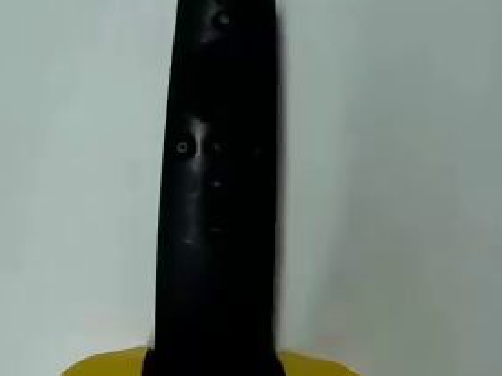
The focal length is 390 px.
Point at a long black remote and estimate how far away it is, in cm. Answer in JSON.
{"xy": [213, 355], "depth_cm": 10.6}
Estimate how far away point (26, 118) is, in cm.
14.3
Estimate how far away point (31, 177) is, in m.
0.138
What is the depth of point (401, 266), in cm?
12.5
